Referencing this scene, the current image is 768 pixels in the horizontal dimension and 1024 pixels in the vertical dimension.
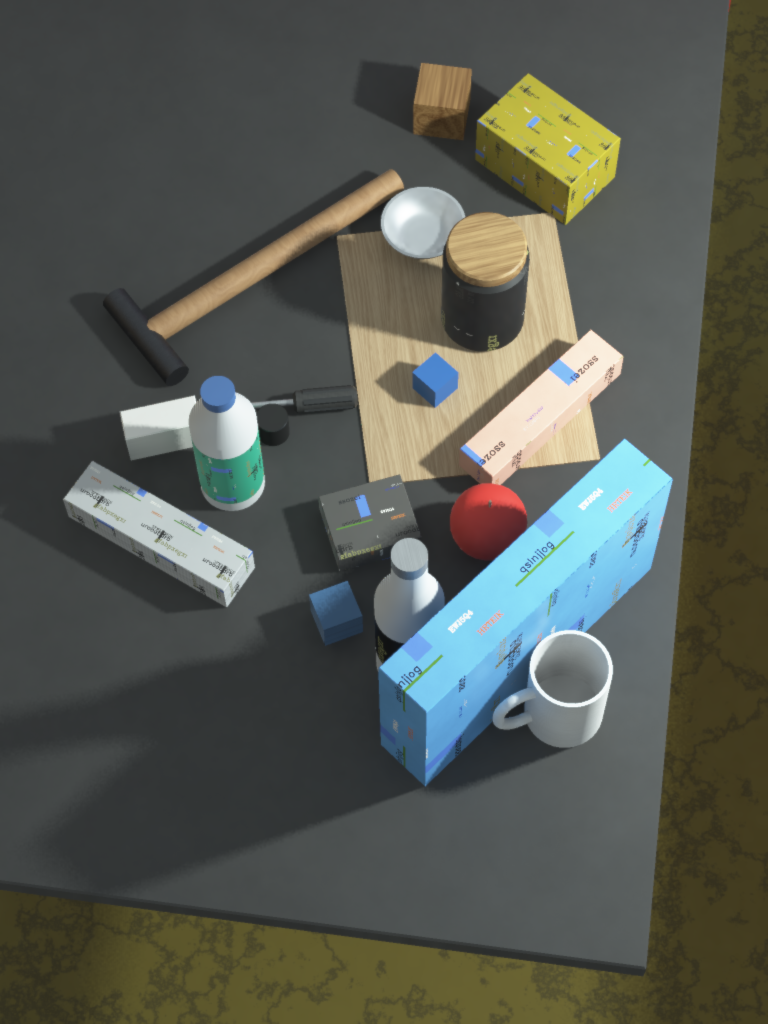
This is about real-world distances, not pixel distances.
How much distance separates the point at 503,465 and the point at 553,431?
0.241ft

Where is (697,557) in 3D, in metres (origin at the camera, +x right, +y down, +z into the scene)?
(0.436, 0.063, 2.961)

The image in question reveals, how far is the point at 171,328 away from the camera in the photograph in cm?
206.5

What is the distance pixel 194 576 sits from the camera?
1.934 metres

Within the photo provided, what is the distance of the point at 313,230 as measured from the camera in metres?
2.107

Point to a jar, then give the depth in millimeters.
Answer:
[484,281], 1955 millimeters

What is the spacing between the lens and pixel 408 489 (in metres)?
2.008

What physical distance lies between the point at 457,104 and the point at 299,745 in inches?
26.73

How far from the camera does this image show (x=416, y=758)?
1.835 metres

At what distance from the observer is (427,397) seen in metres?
2.039

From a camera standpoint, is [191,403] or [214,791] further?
[191,403]

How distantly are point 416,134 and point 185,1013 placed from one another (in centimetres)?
117.5

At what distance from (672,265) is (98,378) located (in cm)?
57.7

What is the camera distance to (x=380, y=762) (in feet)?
6.200

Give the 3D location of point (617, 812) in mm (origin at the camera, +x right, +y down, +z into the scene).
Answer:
(205, 263, 1867)

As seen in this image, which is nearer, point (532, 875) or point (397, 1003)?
point (532, 875)

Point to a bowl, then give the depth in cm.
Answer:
(420, 221), 213.1 cm

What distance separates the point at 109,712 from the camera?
75.32 inches

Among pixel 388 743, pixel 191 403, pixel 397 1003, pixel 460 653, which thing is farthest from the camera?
pixel 397 1003
